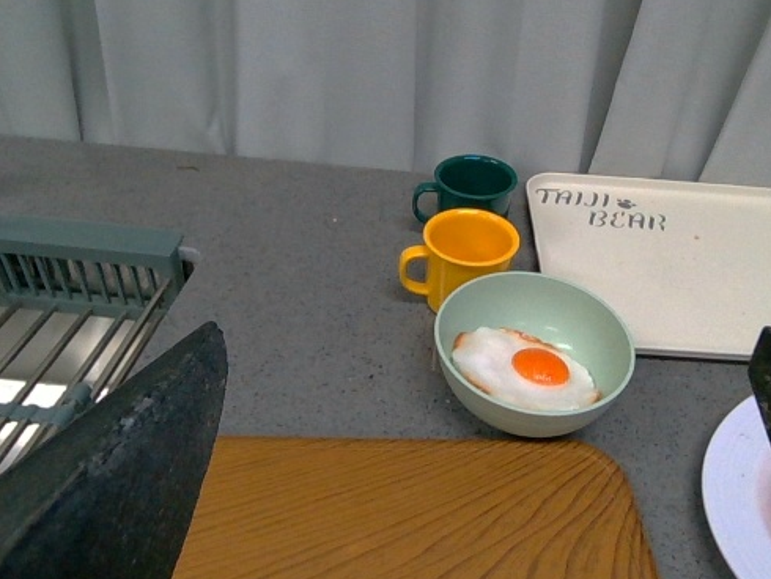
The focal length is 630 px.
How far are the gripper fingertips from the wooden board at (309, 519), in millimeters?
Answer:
The gap is 295 millimeters.
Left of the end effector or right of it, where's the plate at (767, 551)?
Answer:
Right.
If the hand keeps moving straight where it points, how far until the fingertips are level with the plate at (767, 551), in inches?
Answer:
5.0 inches.
